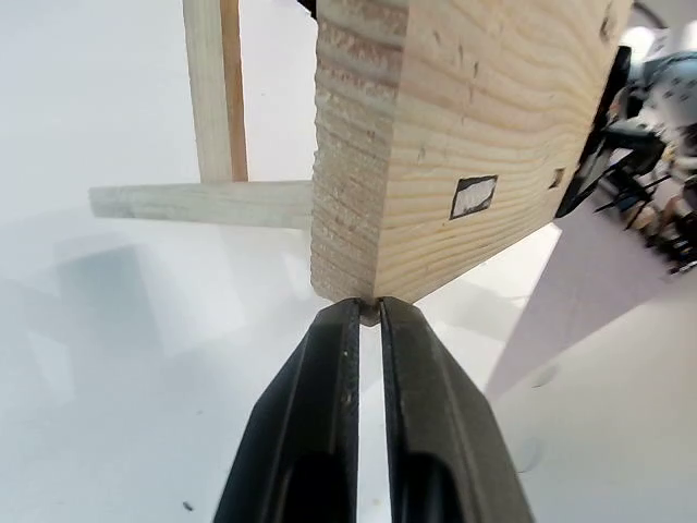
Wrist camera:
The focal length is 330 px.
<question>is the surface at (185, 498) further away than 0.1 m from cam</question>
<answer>Yep</answer>
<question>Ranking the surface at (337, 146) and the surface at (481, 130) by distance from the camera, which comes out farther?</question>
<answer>The surface at (481, 130)</answer>
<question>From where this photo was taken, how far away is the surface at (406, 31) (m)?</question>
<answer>0.069 m</answer>
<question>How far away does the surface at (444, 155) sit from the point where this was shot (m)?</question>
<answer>0.098 m</answer>
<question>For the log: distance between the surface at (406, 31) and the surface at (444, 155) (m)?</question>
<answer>0.035 m</answer>
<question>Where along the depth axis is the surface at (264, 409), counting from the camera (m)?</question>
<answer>0.064 m</answer>
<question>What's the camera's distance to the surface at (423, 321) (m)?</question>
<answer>0.077 m</answer>
